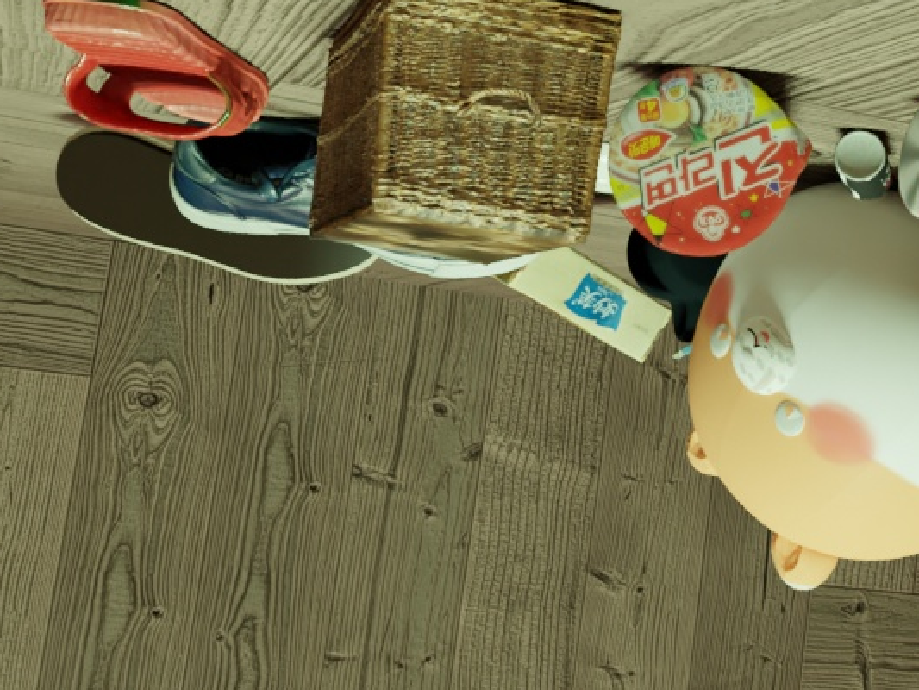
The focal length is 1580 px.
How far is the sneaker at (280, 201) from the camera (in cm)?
118.6
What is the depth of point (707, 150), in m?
0.833
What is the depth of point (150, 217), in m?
1.281
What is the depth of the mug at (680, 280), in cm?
134.7
